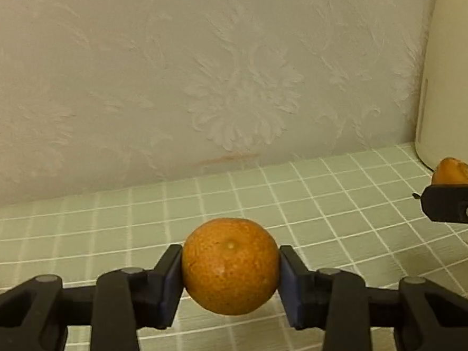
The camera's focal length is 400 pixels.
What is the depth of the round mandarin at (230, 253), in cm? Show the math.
Physical size ≈ 3.5 cm
Edges: (230, 218), (230, 315)
Size in the image = 315 − 218 = 97 px
Distance from the camera = focal length × physical size / size in the image = 400 × 3.5 / 97 = 14.4 cm
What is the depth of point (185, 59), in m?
0.415
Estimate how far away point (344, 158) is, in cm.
47.1
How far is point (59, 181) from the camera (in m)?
0.447
